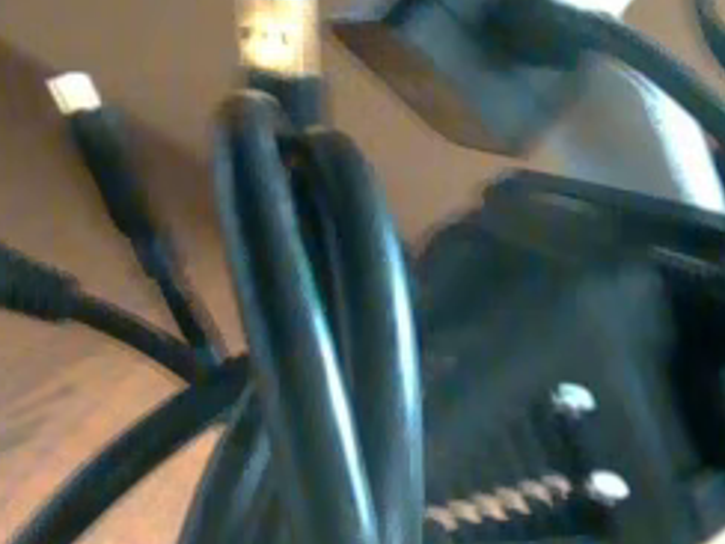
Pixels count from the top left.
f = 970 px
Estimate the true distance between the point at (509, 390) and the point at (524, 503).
around 2.6 cm
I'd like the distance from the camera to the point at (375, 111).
around 86.2 cm
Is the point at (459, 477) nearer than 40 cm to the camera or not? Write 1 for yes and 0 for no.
1
